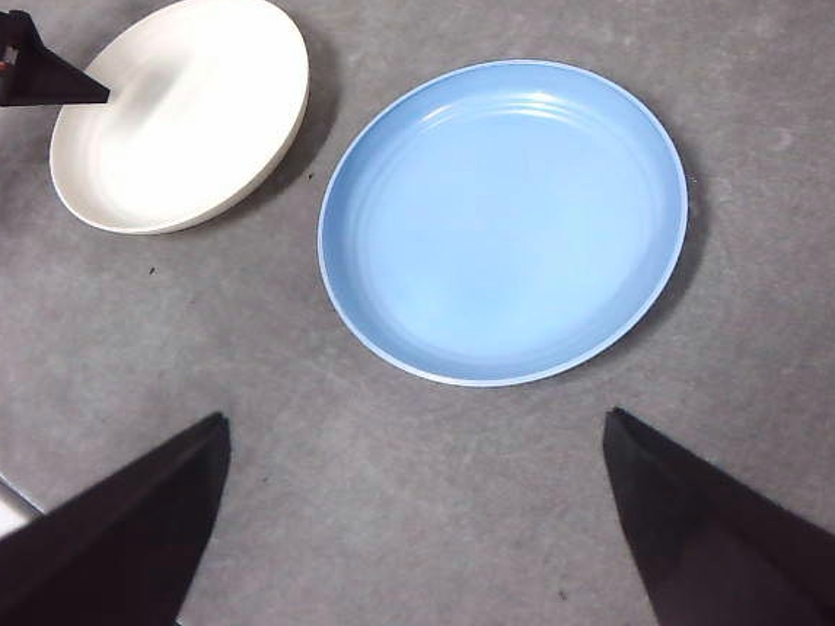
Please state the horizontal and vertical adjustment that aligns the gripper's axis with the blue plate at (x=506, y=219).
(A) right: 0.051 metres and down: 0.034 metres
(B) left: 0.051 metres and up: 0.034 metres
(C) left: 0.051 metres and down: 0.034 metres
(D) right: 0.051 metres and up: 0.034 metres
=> A
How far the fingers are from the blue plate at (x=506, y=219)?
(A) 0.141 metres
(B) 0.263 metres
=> B
